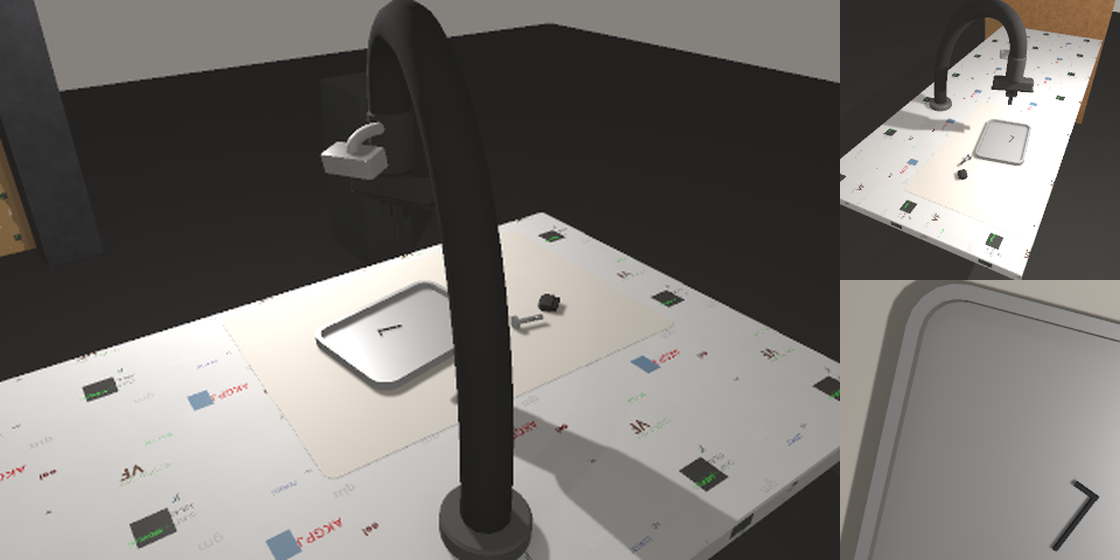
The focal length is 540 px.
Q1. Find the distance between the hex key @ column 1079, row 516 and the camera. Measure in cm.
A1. 26.3 cm

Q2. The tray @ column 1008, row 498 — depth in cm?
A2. 26.9 cm

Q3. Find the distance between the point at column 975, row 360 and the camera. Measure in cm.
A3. 26.4 cm

